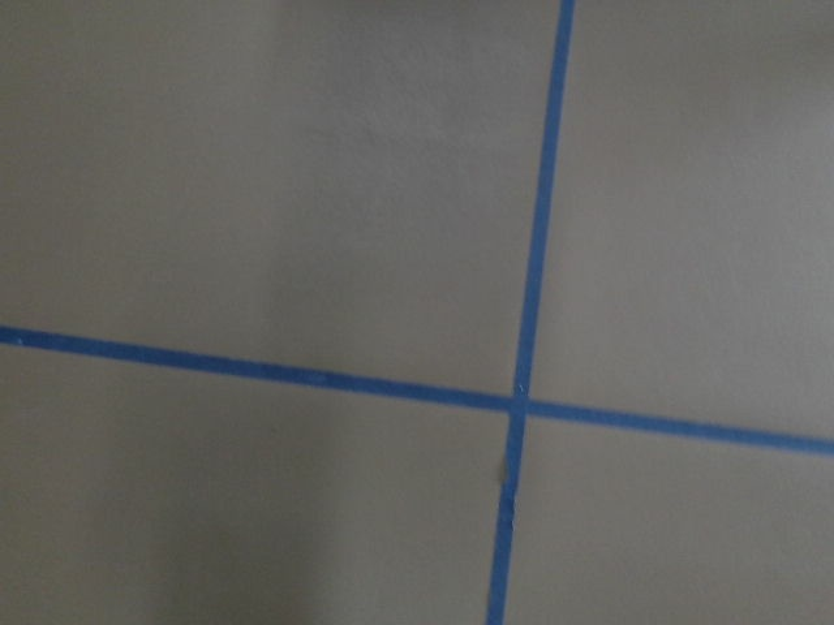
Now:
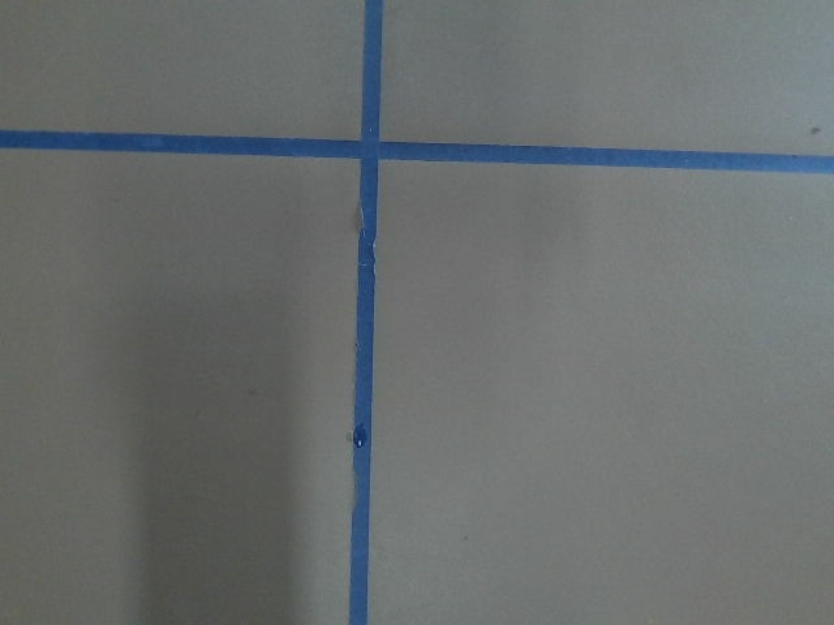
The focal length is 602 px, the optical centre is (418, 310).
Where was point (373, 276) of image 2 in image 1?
[511, 530]
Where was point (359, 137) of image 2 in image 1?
[510, 394]
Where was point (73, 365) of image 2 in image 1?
[203, 596]
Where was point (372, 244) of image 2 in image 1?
[512, 497]
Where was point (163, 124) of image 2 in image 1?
[329, 361]
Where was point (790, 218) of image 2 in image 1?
out of view
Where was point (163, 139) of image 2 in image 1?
[327, 376]
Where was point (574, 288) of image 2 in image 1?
[702, 560]
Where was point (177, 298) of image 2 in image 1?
[319, 535]
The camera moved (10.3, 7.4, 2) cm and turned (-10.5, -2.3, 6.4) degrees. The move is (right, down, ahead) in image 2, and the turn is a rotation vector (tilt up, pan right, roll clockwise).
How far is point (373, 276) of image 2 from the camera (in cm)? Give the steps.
Same point in image 1: (511, 530)
Lens distortion: small
With the camera's turn undone = (511, 530) rotated by (10.5, 2.3, -6.4) degrees = (548, 401)
Parallax in x = 548 - 373 = 175 px
Pixels from centre = 548 - 418 = 130 px
Depth = (focal length * move right - pixels from centre * move ahead) / parallax = (602 * 10.3 - 130 * 2) / 175 = (6200.6 - 260) / 175 = 5940.6 / 175 = 33.9 cm
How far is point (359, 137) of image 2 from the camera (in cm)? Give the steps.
Same point in image 1: (510, 394)
Lens distortion: small
With the camera's turn undone = (510, 394) rotated by (10.5, 2.3, -6.4) degrees = (537, 271)
Parallax in x = 537 - 359 = 178 px
Pixels from centre = 537 - 418 = 119 px
Depth = (focal length * move right - pixels from centre * move ahead) / parallax = (602 * 10.3 - 119 * 2) / 178 = (6200.6 - 238) / 178 = 5962.6 / 178 = 33.5 cm
